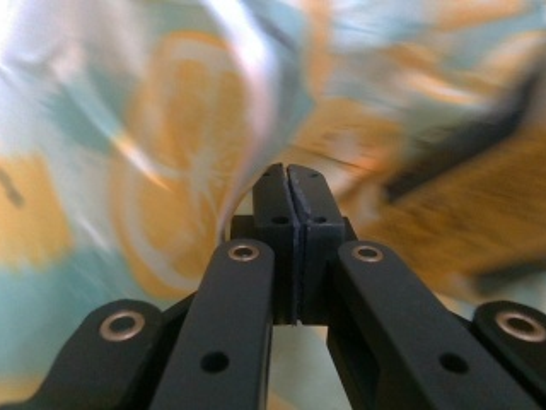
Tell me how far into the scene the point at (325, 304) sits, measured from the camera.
9 cm.
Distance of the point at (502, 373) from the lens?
5 cm.
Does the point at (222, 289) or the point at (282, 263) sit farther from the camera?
The point at (282, 263).
